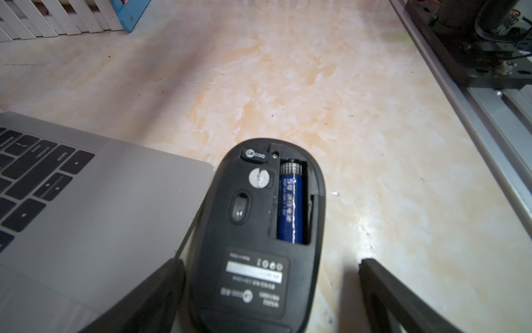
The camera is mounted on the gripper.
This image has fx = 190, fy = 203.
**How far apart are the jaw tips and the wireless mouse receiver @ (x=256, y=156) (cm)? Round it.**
6 centimeters.

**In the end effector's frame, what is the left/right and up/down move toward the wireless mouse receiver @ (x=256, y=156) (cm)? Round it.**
Left 1 centimeter / up 5 centimeters.

